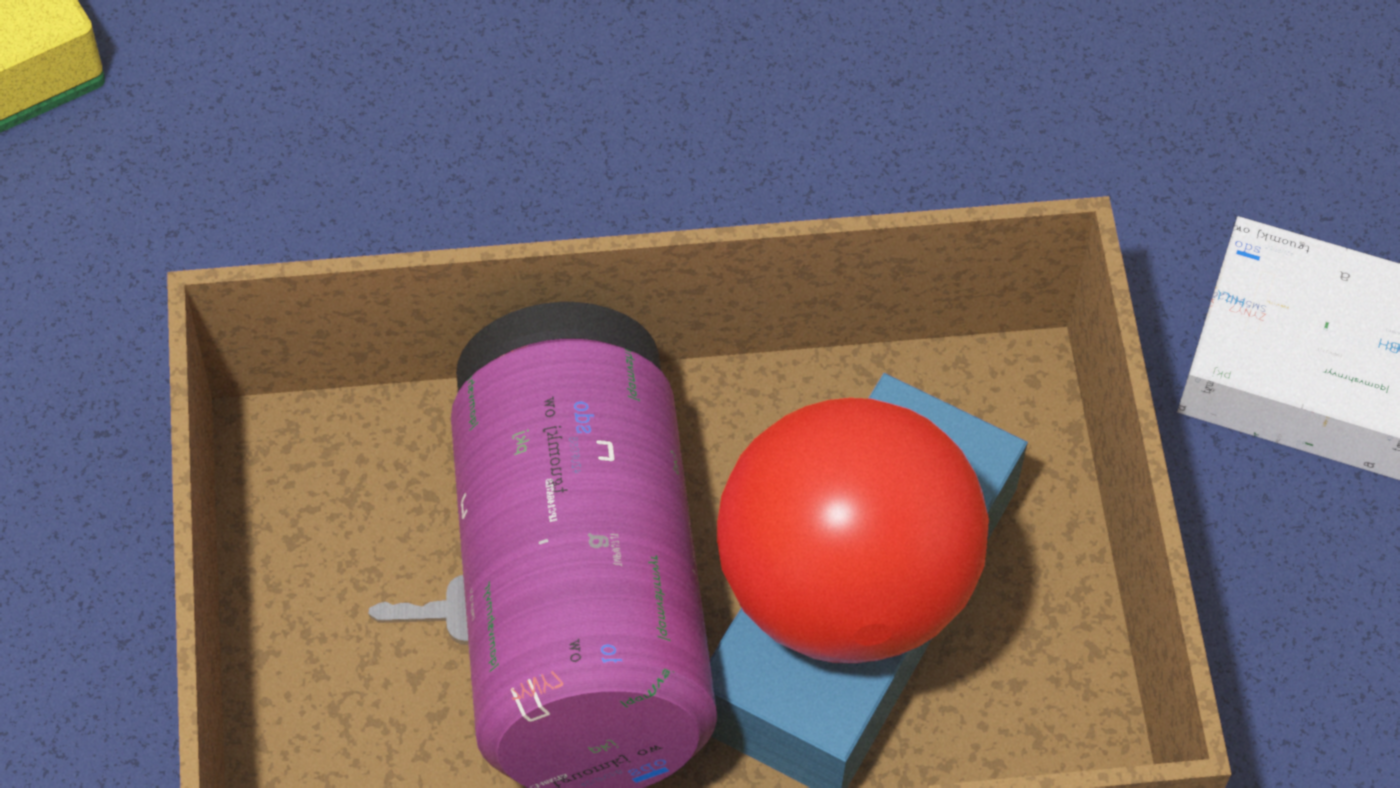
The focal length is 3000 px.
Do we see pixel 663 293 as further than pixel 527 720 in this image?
Yes

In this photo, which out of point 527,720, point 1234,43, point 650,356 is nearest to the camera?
point 527,720

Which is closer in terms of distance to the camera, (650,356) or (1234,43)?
(650,356)

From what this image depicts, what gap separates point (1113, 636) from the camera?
0.964 meters

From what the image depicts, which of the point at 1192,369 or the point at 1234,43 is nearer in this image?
the point at 1192,369

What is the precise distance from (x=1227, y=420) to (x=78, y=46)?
0.414m

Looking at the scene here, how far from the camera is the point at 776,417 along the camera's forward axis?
3.285 feet

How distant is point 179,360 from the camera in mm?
924

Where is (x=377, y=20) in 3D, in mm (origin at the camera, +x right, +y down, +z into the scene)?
(-116, -135, 1082)

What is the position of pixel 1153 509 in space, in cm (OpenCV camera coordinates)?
(13.8, 3.5, 91.2)

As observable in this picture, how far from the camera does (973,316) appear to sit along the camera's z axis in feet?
3.307

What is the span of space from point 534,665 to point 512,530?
4.9cm

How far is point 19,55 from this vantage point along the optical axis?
1029mm

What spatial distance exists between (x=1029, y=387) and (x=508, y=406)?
7.53 inches

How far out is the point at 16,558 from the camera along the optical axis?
0.973m

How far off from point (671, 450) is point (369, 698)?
0.411 feet

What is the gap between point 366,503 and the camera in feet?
3.221

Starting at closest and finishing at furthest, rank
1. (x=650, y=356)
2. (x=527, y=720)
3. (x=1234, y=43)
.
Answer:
(x=527, y=720) → (x=650, y=356) → (x=1234, y=43)

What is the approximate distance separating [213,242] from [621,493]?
0.214 m

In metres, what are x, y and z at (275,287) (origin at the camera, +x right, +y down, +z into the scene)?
(-0.134, -0.034, 0.945)

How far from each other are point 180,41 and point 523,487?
0.883ft

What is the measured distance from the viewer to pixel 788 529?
0.862m

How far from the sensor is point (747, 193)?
1049 mm
